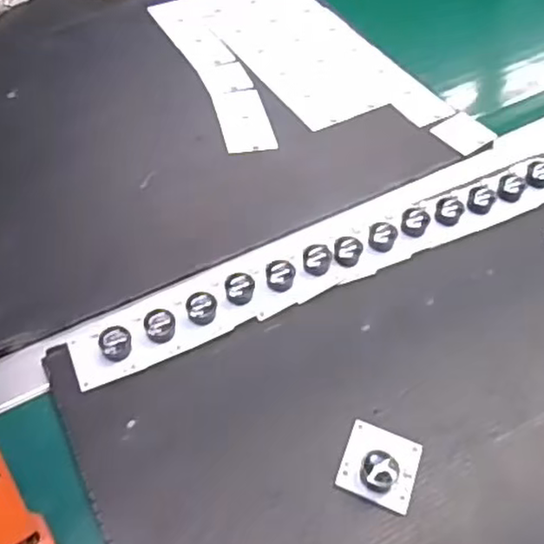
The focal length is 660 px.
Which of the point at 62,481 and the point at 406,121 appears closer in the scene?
the point at 62,481

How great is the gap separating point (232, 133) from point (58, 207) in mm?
177

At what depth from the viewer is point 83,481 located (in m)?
0.41

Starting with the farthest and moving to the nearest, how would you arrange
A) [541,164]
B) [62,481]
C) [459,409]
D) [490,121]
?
[490,121] > [541,164] > [459,409] > [62,481]

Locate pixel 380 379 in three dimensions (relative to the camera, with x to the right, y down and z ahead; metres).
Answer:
(0.075, 0.074, 0.473)

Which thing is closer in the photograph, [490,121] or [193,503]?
[193,503]

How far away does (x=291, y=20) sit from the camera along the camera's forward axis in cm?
73.8

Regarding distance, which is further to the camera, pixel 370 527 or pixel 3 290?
pixel 3 290

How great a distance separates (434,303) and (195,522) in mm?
238

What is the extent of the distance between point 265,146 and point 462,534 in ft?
1.17

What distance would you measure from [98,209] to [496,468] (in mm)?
360

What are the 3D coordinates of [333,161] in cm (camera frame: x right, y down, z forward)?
(5.7, -10.3, 61.0)

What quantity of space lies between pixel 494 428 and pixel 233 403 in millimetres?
173

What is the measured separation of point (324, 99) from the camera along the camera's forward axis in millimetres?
655

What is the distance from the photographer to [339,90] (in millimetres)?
667

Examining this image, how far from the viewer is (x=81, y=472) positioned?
1.351ft

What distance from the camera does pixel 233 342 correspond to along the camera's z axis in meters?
0.48

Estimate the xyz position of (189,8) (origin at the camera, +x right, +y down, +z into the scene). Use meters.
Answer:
(-0.095, -0.305, 0.733)

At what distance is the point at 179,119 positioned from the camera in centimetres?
62.3

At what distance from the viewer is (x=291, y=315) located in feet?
1.64

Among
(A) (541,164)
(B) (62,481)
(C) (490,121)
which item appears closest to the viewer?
(B) (62,481)

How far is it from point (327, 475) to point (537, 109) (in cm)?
44.4

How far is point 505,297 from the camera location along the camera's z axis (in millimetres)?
522
